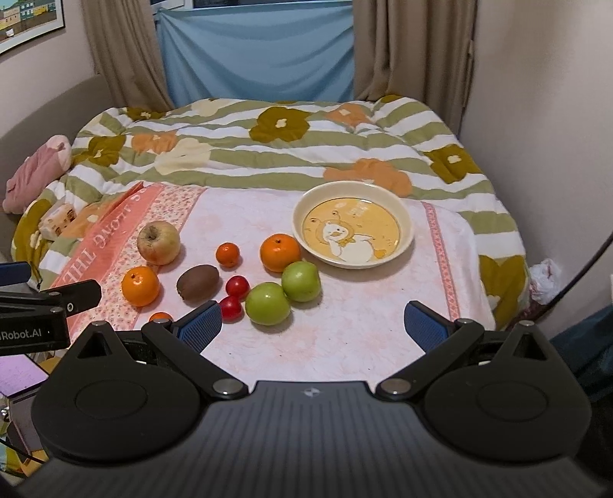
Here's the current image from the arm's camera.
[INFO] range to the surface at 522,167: 88 cm.
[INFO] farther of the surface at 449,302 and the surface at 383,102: The surface at 383,102.
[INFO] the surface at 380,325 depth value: 36 cm.
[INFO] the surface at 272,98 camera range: 156 cm.
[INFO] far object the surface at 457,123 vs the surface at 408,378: The surface at 457,123.
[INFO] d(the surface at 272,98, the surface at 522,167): 137 cm.
